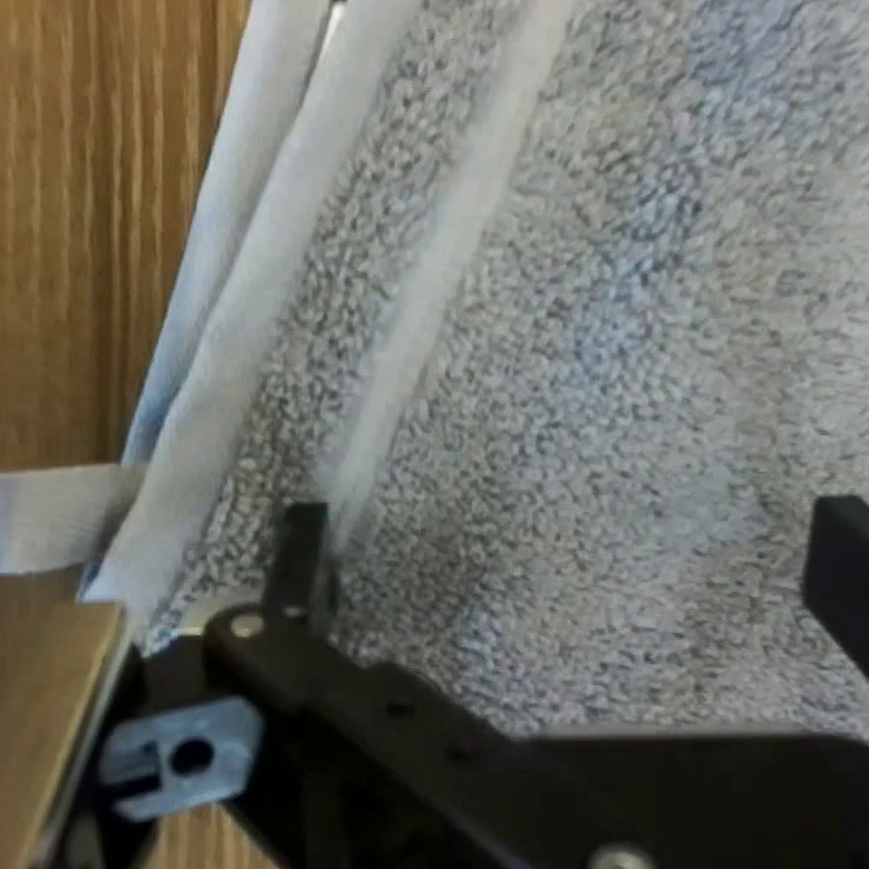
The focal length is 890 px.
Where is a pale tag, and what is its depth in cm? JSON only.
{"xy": [48, 520], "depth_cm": 16.3}
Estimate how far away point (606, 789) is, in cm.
8.4
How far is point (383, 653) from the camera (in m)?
0.167
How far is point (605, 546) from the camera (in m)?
0.167
